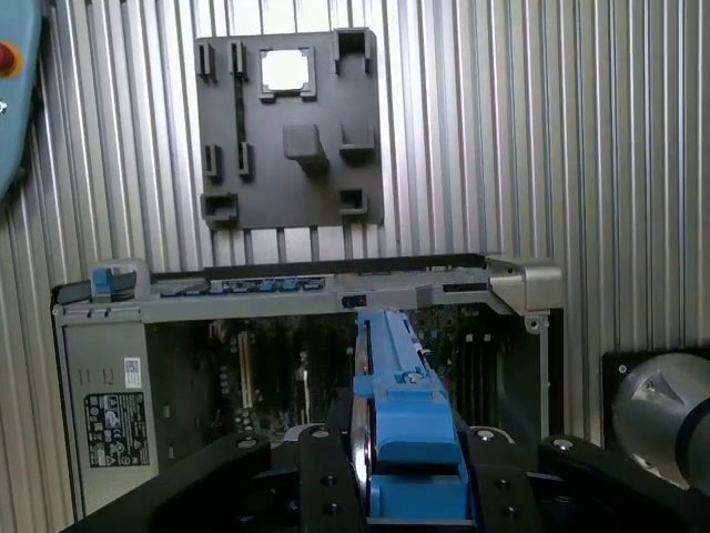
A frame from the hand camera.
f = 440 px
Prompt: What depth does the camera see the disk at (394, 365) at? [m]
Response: 0.136

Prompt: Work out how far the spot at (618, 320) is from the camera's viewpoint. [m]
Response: 0.526

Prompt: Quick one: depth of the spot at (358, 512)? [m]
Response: 0.072

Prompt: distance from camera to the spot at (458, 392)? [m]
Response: 0.507

